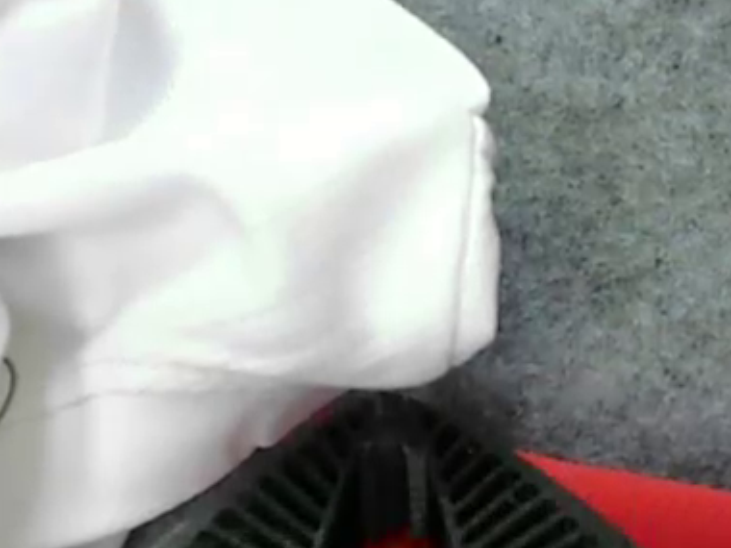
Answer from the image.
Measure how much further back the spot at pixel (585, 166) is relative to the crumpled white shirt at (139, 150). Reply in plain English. The spot at pixel (585, 166) sits 4.1 cm further back.
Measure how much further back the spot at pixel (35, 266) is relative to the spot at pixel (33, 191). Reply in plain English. The spot at pixel (35, 266) sits 2.2 cm further back.
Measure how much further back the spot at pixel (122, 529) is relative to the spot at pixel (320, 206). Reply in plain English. The spot at pixel (122, 529) sits 2.2 cm further back.
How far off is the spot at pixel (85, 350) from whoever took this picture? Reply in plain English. I'd say 12.0 cm.
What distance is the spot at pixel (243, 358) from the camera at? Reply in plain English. 10.2 cm, roughly.
